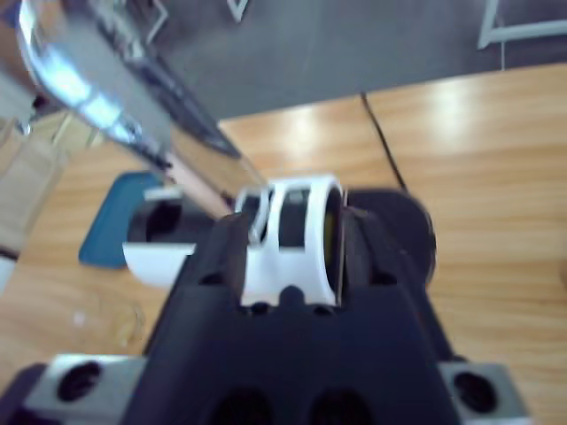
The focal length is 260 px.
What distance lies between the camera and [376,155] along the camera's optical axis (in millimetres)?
438

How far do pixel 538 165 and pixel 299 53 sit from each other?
1989mm

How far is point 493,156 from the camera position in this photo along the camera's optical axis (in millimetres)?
371

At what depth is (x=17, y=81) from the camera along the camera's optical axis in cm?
328.0

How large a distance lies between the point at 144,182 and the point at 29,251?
1.256 feet

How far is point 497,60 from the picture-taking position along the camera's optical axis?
1331 mm

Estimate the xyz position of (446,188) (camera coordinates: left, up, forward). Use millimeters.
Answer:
(-222, 53, 376)

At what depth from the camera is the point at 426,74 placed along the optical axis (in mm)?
1454

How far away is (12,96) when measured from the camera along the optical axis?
330.0 centimetres

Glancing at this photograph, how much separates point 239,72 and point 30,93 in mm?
3548

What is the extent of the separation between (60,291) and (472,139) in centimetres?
83.5

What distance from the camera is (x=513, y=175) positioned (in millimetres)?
352

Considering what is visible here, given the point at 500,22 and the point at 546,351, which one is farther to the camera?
the point at 500,22

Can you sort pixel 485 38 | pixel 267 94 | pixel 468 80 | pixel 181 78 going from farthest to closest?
1. pixel 181 78
2. pixel 267 94
3. pixel 485 38
4. pixel 468 80

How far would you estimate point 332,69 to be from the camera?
1736 millimetres

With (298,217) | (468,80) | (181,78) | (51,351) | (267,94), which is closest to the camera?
(298,217)

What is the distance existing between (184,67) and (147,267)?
280.7 cm

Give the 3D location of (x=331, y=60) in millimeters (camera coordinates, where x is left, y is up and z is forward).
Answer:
(-276, 1109, 1771)

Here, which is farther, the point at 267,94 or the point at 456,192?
the point at 267,94

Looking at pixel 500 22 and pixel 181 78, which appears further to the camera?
pixel 181 78

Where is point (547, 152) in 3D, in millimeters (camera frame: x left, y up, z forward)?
(-349, 98, 347)

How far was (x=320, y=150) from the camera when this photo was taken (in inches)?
19.00

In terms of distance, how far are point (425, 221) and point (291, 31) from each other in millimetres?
2433
